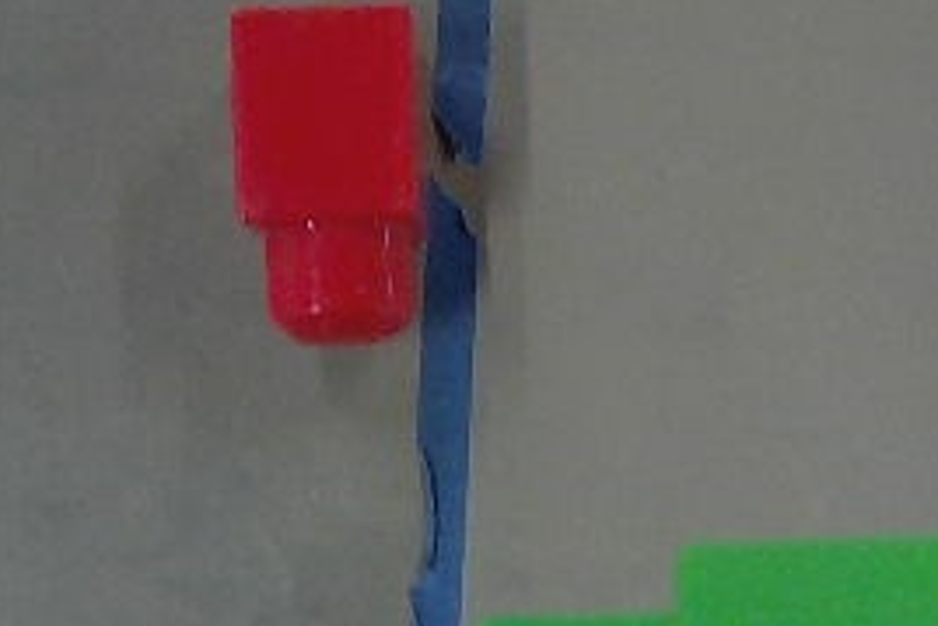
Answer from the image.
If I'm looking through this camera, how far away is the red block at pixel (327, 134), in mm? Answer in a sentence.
Measured from the camera, the red block at pixel (327, 134) is 282 mm away.

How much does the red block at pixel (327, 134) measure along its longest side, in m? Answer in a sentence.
The physical length of the red block at pixel (327, 134) comes to roughly 0.058 m.

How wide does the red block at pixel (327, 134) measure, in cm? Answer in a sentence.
The true width of the red block at pixel (327, 134) is 3.1 cm.

